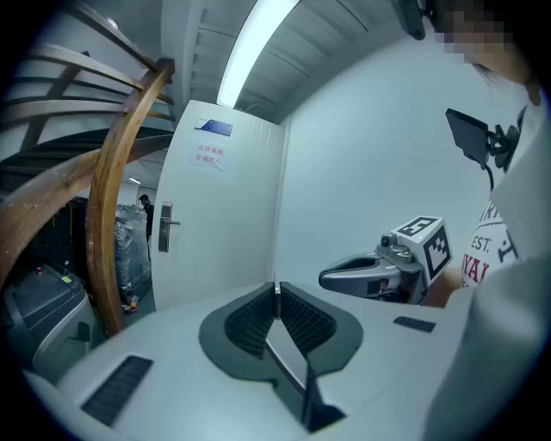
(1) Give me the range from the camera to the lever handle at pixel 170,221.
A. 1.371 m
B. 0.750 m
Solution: B. 0.750 m
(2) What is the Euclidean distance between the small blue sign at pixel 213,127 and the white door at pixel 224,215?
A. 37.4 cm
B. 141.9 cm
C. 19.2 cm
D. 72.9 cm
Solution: D. 72.9 cm
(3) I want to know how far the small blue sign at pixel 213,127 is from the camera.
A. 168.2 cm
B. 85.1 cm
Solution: B. 85.1 cm
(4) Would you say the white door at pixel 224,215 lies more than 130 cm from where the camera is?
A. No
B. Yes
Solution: A. No
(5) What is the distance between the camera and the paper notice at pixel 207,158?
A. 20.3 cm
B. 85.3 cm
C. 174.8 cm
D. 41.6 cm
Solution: B. 85.3 cm
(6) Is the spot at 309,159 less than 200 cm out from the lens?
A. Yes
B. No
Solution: A. Yes
